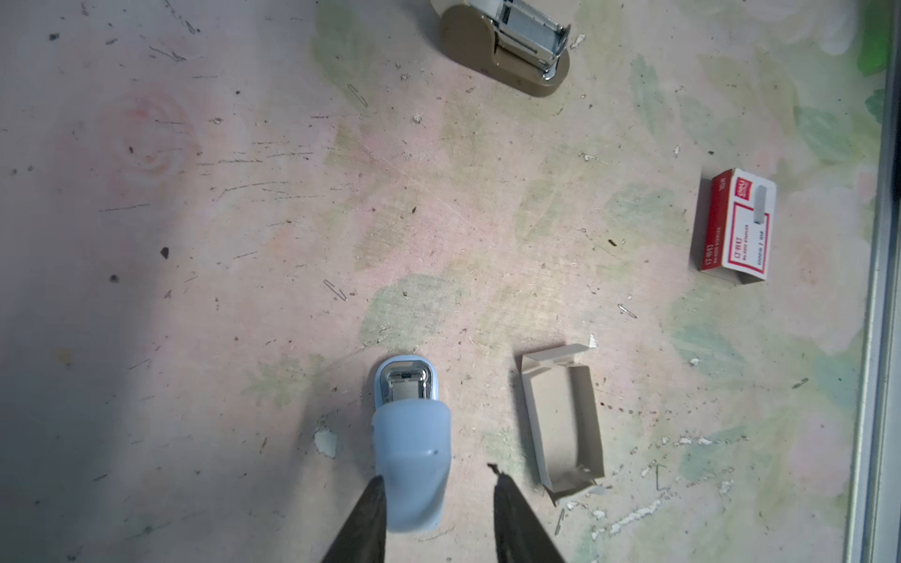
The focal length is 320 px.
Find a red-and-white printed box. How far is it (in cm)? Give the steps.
Position in the image: (743, 198)
Opposite edges: (734, 270), (747, 172)
Size in pixels = sqrt((747 - 734)**2 + (270 - 172)**2) = 99 px
Actual size ~ 5.2 cm
Distance = focal length * actual size / size in pixels = 320 * 5.2 / 99 = 16.8 cm
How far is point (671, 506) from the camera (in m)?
0.168
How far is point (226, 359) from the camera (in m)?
0.135
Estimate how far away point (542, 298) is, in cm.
16.1
